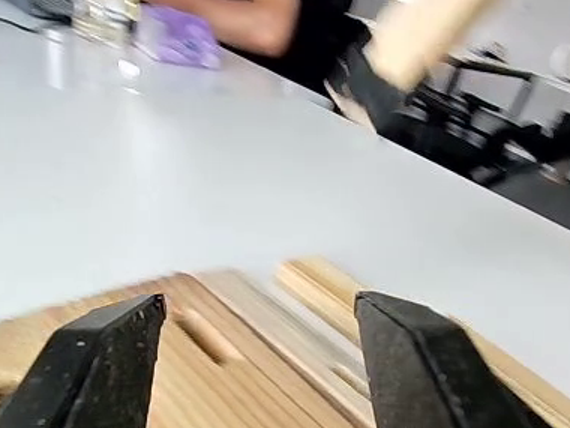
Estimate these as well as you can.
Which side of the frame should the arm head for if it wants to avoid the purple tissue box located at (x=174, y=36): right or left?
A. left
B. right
B

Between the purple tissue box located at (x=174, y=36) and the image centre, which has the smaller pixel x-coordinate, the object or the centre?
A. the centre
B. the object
B

